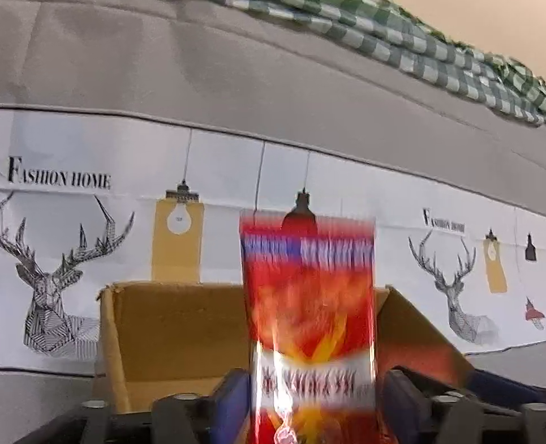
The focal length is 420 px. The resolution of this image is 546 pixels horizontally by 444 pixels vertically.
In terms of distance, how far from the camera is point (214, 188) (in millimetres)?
512

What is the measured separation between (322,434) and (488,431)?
0.068 meters

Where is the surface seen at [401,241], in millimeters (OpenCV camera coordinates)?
(203, 29, 646)

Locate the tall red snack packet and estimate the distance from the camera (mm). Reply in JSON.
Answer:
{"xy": [309, 352], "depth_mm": 145}

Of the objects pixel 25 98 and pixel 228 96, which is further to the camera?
pixel 228 96

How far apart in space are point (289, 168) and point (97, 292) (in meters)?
0.288

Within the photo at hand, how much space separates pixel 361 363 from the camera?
0.144 metres

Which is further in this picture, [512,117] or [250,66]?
[512,117]

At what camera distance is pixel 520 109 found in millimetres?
813

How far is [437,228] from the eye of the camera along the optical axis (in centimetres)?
68.6

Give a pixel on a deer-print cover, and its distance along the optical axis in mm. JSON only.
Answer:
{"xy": [46, 268], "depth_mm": 427}

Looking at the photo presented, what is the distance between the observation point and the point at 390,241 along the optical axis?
63.5cm

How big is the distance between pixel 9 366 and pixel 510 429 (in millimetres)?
390

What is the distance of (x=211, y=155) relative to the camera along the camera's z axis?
19.94 inches

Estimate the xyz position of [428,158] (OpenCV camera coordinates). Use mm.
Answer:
(261, -114, 681)

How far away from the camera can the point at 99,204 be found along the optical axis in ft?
1.469

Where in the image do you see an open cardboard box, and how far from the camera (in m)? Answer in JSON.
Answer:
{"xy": [159, 329], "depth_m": 0.309}

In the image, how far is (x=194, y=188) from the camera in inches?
19.69

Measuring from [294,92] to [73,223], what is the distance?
32.3 centimetres

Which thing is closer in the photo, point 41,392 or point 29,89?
point 41,392
